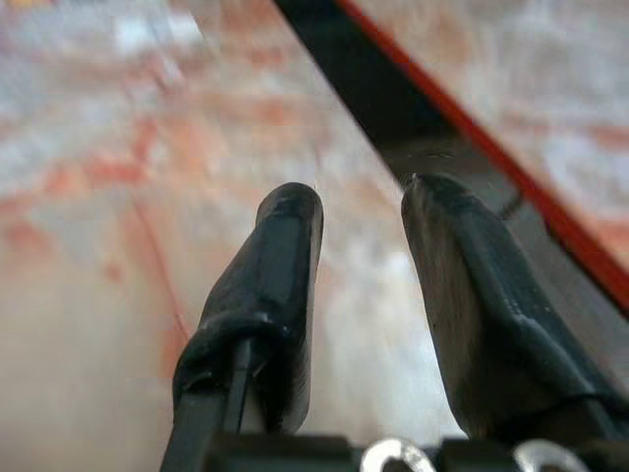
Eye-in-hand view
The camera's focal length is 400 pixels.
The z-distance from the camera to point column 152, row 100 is 355 mm.
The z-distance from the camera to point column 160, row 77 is 389 mm.
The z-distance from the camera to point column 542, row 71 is 385 mm.
